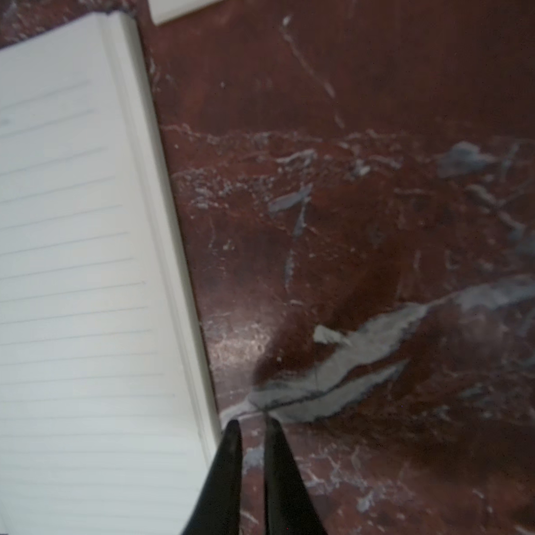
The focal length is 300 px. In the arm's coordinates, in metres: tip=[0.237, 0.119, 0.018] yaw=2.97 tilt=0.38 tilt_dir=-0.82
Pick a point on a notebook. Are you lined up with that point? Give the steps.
Notebook: pixel (24, 413)
Going straight down, the gripper lands at: (262, 411)
Offset right in the picture ≈ -0.111 m
Offset up in the picture ≈ -0.024 m
Picture right, in the arm's axes = (cos(yaw), sin(yaw)) = (cos(2.97), sin(2.97)) = (-0.985, 0.171)
Picture up, in the arm's axes = (-sin(yaw), cos(yaw)) = (-0.171, -0.985)
Move = offset right · picture right + offset up · picture up = -0.111 · (-0.985, 0.171) + (-0.024) · (-0.171, -0.985) = (0.113, 0.005) m
Goal = tip + move = (0.237, 0.119) + (0.113, 0.005) = (0.350, 0.124) m
Length of the move = √(0.113² + 0.005²) = 0.113 m
Lined up (within 0.02 m)? 0.113 ≥ 0.02, so no
